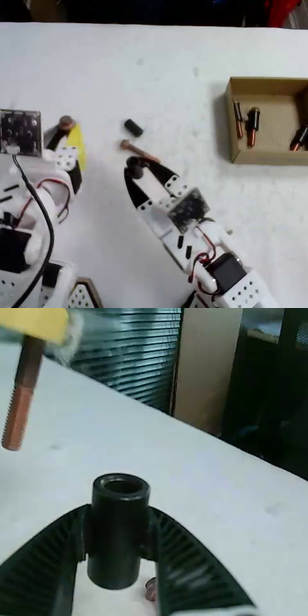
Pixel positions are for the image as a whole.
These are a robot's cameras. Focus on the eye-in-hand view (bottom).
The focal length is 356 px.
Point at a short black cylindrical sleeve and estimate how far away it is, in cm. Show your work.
Pixel: (119, 543)
Edges: (112, 589), (124, 473)
Size in pixels = √((124 − 112)² + (589 − 473)²) = 117 px
True size ≈ 4.2 cm
Distance from the camera = focal length × true size ÷ size in pixels = 356 × 4.2 ÷ 117 = 12.8 cm
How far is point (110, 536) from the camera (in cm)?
12.3
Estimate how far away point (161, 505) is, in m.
0.349
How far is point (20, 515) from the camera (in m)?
0.308
